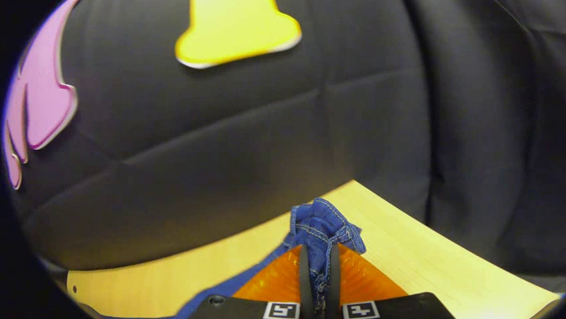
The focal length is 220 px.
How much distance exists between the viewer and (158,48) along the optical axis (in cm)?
20.4

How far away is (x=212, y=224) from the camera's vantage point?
33.3cm

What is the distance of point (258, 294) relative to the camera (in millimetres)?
79

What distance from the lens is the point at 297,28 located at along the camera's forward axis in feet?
0.834

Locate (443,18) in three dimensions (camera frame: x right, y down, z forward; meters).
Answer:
(0.333, -0.353, 0.258)

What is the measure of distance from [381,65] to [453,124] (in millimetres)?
223

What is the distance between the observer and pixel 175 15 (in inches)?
7.47

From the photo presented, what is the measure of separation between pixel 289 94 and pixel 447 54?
1.196 ft

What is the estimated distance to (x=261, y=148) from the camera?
314mm

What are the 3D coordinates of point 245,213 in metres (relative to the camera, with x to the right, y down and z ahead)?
(-0.066, 0.104, 0.352)

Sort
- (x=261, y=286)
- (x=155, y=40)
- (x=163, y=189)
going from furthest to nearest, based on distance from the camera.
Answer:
1. (x=163, y=189)
2. (x=155, y=40)
3. (x=261, y=286)

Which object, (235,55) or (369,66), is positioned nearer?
(235,55)

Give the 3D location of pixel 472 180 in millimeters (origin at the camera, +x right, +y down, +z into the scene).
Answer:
(433, 61, 343)

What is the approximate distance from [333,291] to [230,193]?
0.885 ft

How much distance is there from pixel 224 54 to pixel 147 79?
108mm

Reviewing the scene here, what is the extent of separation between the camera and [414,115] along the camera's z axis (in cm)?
39.7

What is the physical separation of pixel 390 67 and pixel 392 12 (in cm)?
15.0

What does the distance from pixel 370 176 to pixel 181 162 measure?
1.210ft

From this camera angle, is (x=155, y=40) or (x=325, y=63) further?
(x=325, y=63)

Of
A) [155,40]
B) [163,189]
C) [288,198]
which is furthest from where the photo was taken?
[288,198]

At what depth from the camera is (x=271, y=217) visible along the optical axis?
37.6cm

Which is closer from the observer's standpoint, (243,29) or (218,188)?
(243,29)

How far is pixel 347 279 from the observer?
8.7cm
